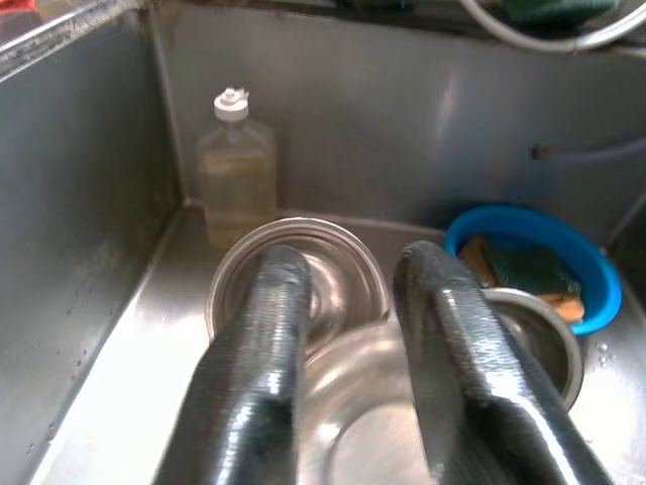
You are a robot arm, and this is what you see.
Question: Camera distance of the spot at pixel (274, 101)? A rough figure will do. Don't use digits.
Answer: three hundred seventy-eight millimetres

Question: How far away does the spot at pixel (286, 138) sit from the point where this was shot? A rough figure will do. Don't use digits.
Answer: four hundred three millimetres

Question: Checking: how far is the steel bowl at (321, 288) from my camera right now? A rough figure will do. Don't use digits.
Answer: three hundred fifty millimetres

